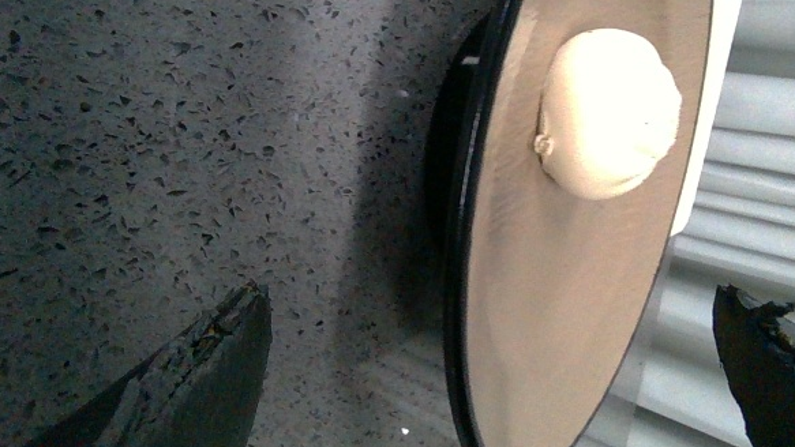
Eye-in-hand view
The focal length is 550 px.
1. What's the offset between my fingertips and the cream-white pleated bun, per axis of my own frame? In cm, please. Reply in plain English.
The move is 4.4 cm right, 0.7 cm up and 7.7 cm forward.
